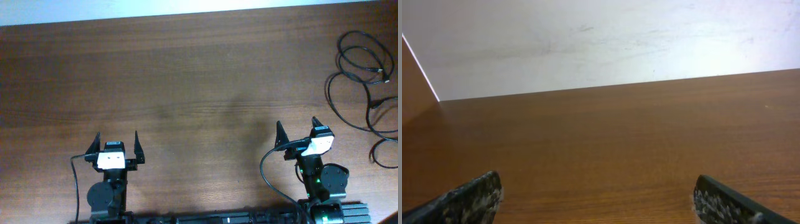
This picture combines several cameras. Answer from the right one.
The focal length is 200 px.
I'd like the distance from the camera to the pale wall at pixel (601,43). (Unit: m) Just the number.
0.567
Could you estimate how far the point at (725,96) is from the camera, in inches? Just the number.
19.4
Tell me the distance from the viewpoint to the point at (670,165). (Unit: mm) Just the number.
323
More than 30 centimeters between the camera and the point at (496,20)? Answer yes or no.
Yes
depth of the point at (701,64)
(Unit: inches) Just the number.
23.4
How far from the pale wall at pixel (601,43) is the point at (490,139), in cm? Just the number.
37.3
